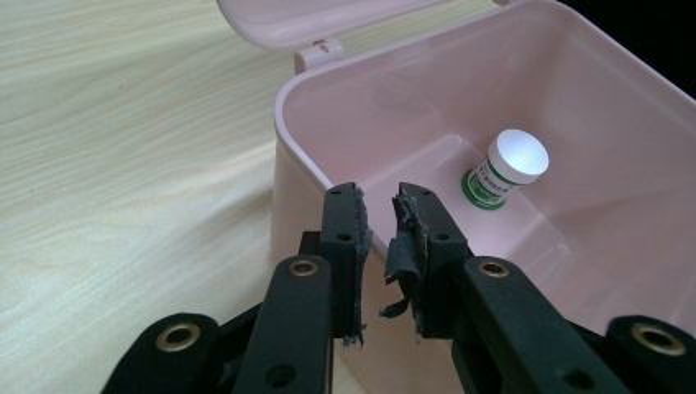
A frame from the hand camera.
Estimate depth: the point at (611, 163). 24.1 centimeters.
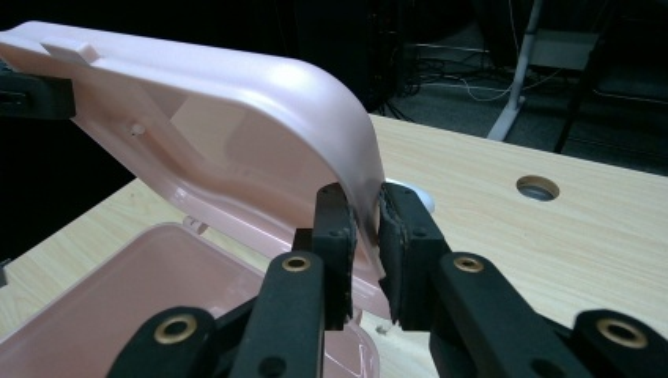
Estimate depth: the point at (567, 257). 35.7 centimeters.
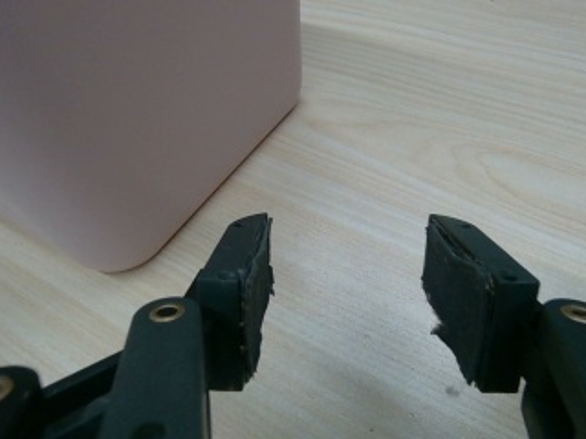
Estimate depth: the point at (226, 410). 13.0 centimeters.
